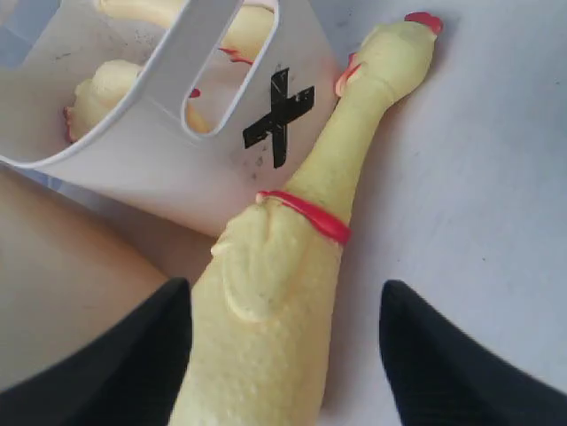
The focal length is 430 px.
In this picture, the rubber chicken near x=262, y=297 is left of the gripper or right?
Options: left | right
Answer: left
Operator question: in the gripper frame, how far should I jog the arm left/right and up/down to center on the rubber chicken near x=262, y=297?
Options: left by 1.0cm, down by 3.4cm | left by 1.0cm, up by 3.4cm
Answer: left by 1.0cm, down by 3.4cm
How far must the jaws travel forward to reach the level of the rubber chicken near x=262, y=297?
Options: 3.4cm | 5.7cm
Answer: 5.7cm
